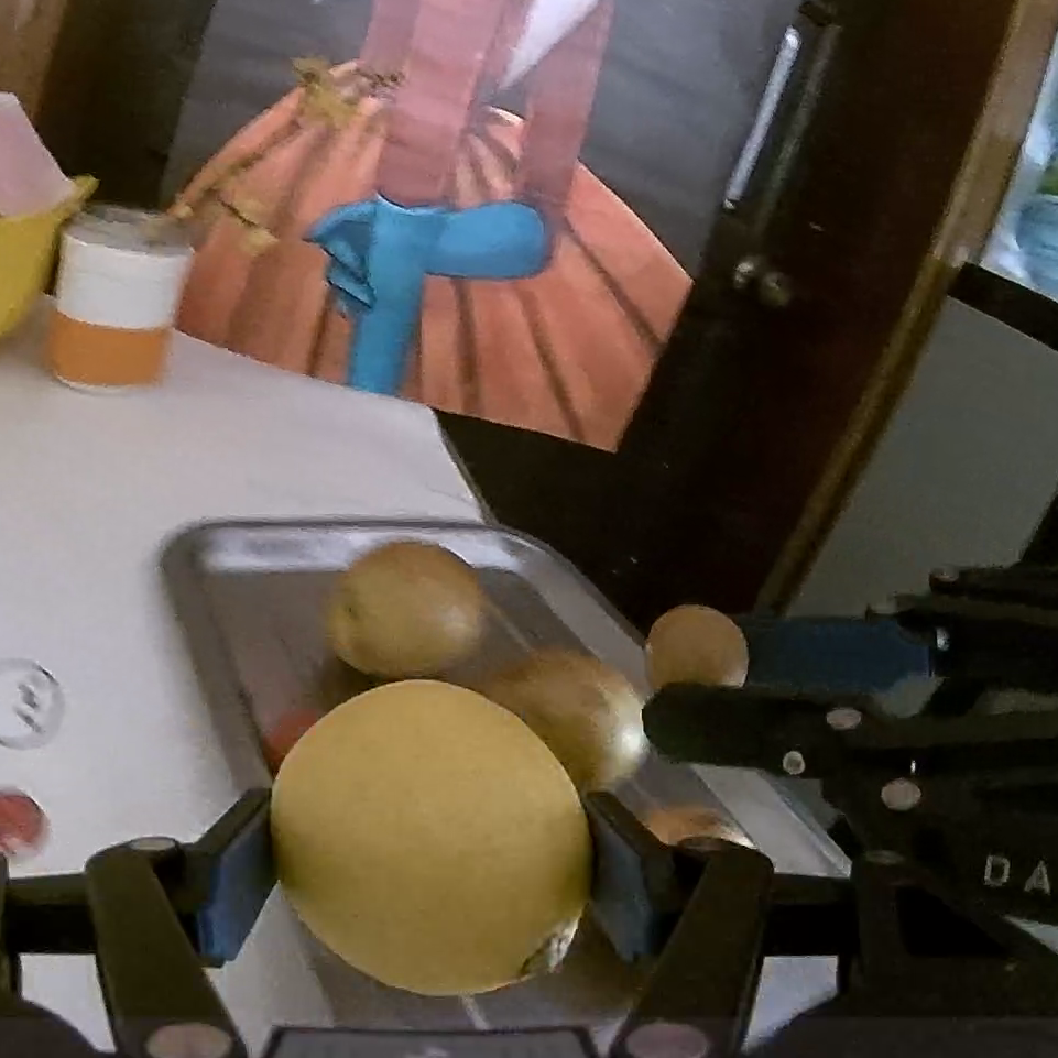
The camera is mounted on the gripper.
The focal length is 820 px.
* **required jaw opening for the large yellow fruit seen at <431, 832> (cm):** 5.1
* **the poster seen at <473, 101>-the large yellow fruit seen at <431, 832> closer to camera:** large yellow fruit
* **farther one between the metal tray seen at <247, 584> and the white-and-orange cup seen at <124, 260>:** white-and-orange cup
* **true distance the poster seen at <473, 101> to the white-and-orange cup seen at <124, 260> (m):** 0.483
